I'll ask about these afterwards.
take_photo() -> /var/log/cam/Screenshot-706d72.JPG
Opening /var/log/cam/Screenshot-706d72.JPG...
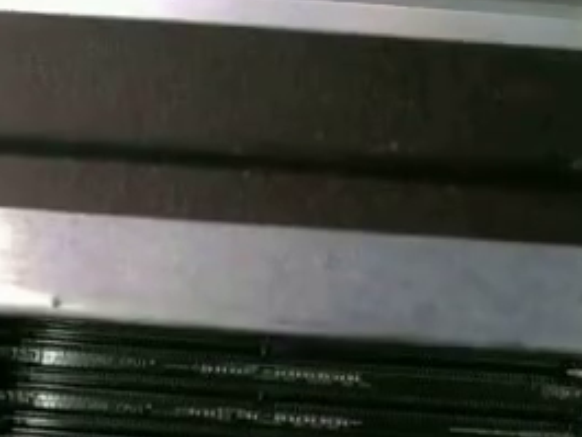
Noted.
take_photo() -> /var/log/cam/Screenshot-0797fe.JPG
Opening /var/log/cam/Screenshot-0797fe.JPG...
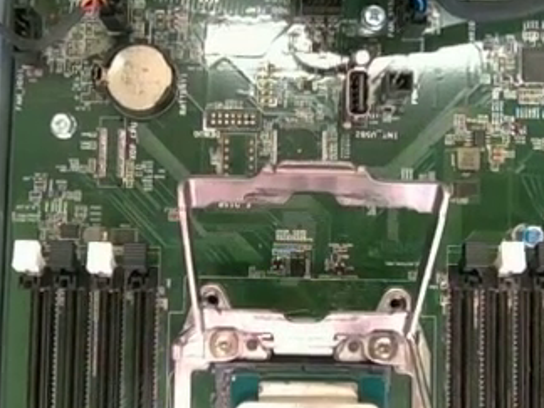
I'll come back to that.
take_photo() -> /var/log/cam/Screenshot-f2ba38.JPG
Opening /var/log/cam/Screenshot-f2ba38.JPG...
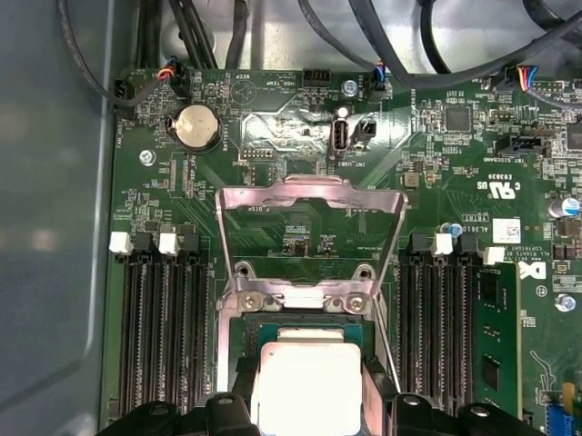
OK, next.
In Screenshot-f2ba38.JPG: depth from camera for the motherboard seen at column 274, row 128 17.0 cm.
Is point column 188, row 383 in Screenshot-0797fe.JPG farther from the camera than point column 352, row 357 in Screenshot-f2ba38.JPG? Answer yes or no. Yes.
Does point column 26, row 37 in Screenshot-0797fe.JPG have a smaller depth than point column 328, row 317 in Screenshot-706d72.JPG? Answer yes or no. No.
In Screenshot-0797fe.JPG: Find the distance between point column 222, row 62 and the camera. 20.6 cm.
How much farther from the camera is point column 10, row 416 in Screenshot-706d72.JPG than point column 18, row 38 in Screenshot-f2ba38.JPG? 8.6 cm.
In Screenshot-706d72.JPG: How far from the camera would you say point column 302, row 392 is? 19.7 cm.
